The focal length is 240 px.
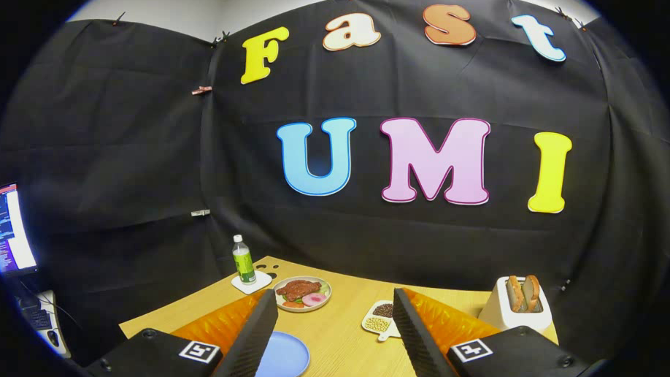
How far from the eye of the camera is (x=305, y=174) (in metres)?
0.938

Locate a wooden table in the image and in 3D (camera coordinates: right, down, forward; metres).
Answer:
(333, 366), at (-0.005, 0.449, 0.388)

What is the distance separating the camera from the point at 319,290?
0.723 metres

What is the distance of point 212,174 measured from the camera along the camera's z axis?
112.2 centimetres

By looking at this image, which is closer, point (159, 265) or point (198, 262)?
point (159, 265)

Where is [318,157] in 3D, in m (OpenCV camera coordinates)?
(-0.062, -0.136, 0.902)

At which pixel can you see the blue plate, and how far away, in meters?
[281, 359], 0.398 meters

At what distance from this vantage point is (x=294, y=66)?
892mm

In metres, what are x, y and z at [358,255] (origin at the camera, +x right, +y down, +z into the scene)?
(0.092, 0.297, 0.892)

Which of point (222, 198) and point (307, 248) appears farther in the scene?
point (222, 198)

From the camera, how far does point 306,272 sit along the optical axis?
902mm

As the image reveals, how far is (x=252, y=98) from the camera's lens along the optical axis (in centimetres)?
100.5

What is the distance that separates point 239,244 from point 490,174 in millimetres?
879

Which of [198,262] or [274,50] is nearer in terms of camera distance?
[274,50]

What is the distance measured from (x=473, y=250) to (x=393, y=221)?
315 millimetres

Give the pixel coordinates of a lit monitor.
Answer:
(9, 227)

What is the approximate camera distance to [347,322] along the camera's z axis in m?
0.566

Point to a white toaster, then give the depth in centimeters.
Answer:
[511, 319], 28.5 centimeters

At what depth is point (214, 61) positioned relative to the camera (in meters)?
1.093

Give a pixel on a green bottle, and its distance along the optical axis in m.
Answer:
[243,259], 0.752 m

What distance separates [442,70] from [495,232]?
65.1cm

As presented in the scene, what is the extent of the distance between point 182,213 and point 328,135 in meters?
0.827
